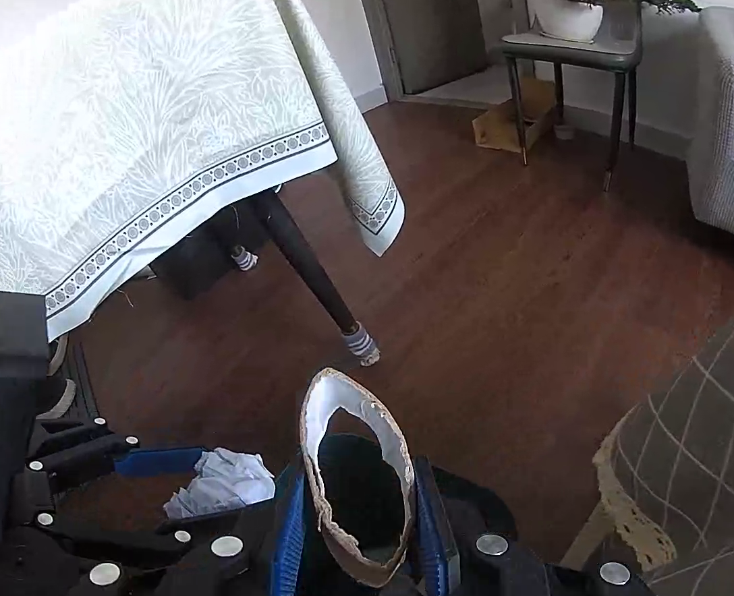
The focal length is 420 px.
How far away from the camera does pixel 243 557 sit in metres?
0.069

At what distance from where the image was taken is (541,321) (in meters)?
0.783

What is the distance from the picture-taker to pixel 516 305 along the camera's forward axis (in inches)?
32.76

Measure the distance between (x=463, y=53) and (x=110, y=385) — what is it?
2.585 meters

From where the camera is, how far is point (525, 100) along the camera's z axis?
4.770ft

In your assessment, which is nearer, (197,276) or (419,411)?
(419,411)

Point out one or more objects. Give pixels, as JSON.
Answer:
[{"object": "squashed brown cardboard tube", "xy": [355, 471]}]

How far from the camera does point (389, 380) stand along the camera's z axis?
764mm

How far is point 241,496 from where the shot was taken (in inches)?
7.46

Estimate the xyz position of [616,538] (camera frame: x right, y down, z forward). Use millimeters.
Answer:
(292, 262, 352)

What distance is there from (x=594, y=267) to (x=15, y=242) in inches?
40.49

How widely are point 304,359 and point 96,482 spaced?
57.0 cm

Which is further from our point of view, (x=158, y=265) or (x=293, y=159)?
(x=158, y=265)

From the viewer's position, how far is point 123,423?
833 mm

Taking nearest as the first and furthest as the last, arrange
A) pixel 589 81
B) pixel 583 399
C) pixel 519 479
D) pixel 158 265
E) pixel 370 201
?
pixel 370 201, pixel 519 479, pixel 583 399, pixel 158 265, pixel 589 81

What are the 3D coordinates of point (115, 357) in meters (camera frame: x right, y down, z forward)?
(-0.718, 0.148, 1.021)

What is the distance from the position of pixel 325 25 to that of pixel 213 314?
157.7 centimetres

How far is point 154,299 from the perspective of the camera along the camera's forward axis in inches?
46.37
